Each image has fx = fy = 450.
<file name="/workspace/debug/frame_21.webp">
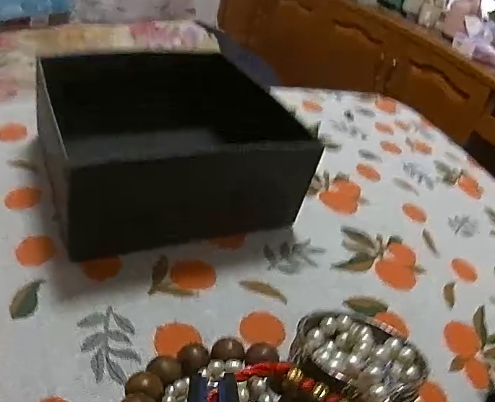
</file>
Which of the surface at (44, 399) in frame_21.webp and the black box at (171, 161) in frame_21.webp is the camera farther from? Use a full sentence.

Comparing the black box at (171, 161) in frame_21.webp and the surface at (44, 399) in frame_21.webp, the more distant object is the black box at (171, 161) in frame_21.webp.

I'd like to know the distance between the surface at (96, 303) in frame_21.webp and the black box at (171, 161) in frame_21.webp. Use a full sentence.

The 3D distance between the surface at (96, 303) in frame_21.webp and the black box at (171, 161) in frame_21.webp comes to 0.070 m.

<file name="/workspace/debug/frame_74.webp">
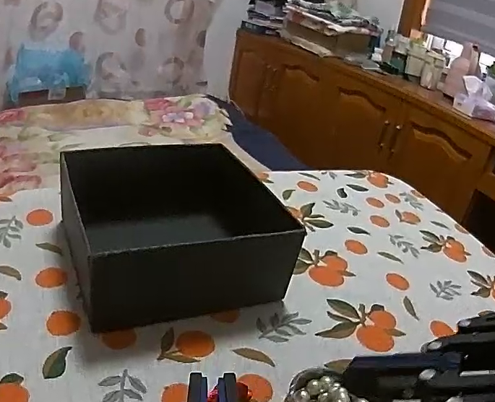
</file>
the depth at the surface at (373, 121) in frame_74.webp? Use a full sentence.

Looking through the camera, the surface at (373, 121) in frame_74.webp is about 1.647 m away.

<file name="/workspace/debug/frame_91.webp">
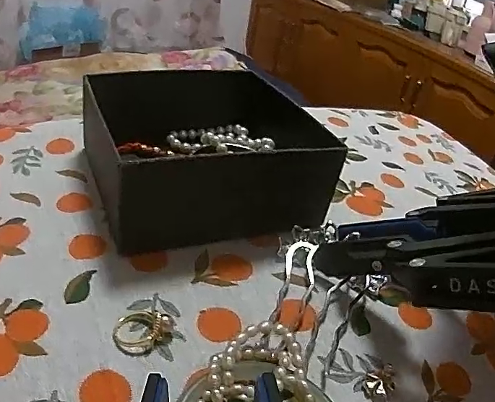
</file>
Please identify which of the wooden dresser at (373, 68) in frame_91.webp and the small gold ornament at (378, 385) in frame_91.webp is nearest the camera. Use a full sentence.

Of the wooden dresser at (373, 68) in frame_91.webp and the small gold ornament at (378, 385) in frame_91.webp, the one in front from the camera's view is the small gold ornament.

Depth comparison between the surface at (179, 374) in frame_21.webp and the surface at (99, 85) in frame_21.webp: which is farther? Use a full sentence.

For the surface at (179, 374) in frame_21.webp versus the surface at (99, 85) in frame_21.webp, the deeper object is the surface at (99, 85) in frame_21.webp.

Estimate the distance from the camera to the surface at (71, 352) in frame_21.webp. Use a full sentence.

Measured from the camera, the surface at (71, 352) in frame_21.webp is 0.160 m away.

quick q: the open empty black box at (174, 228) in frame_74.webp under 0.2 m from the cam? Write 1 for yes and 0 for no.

0

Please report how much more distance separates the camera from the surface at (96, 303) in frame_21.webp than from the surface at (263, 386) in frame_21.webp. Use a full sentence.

The depth gap between the surface at (263, 386) in frame_21.webp and the farther surface at (96, 303) in frame_21.webp is 0.038 m.

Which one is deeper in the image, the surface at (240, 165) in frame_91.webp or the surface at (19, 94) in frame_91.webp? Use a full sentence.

Checking the surface at (19, 94) in frame_91.webp against the surface at (240, 165) in frame_91.webp, the farther from the camera turns out to be the surface at (19, 94) in frame_91.webp.

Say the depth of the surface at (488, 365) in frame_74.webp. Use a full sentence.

The distance from the camera to the surface at (488, 365) in frame_74.webp is 0.201 m.

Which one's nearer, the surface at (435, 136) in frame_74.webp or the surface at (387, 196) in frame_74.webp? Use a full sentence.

In the depth comparison of the surface at (435, 136) in frame_74.webp and the surface at (387, 196) in frame_74.webp, the closer one is the surface at (387, 196) in frame_74.webp.

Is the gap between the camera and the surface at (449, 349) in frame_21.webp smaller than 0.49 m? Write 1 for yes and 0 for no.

1

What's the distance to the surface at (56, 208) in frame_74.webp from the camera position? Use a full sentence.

The z-distance from the camera to the surface at (56, 208) in frame_74.webp is 0.333 m.

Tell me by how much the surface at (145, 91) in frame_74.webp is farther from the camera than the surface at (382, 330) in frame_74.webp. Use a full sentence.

Behind the surface at (382, 330) in frame_74.webp, at a greater camera distance, sits the surface at (145, 91) in frame_74.webp, by 1.896 m.

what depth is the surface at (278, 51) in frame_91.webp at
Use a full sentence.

The surface at (278, 51) in frame_91.webp has a depth from the camera of 2.162 m.

